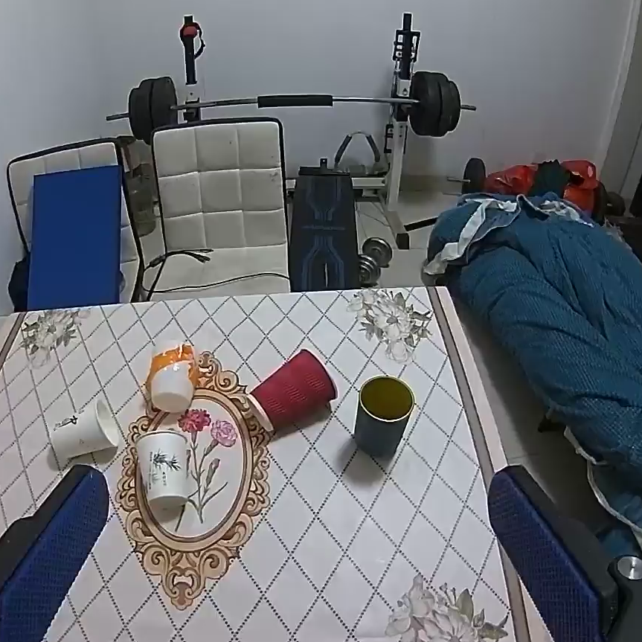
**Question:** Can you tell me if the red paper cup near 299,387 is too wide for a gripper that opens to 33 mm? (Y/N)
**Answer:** Y.

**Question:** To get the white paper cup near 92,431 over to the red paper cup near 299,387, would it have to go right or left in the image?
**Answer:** Right.

